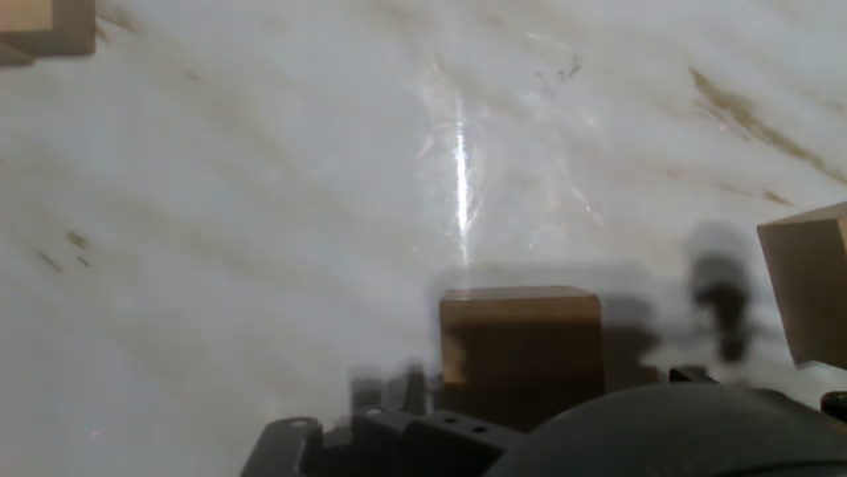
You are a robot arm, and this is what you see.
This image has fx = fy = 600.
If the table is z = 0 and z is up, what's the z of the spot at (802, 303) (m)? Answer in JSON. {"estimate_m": 0.020}
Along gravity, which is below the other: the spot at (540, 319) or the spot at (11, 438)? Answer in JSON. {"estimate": "spot at (11, 438)"}
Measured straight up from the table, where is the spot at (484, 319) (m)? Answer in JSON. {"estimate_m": 0.060}
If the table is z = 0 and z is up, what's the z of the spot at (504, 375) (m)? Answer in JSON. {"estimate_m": 0.060}
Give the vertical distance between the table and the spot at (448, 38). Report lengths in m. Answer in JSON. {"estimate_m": 0.000}
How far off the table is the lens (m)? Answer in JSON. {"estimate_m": 0.274}
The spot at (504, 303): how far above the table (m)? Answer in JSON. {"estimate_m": 0.060}
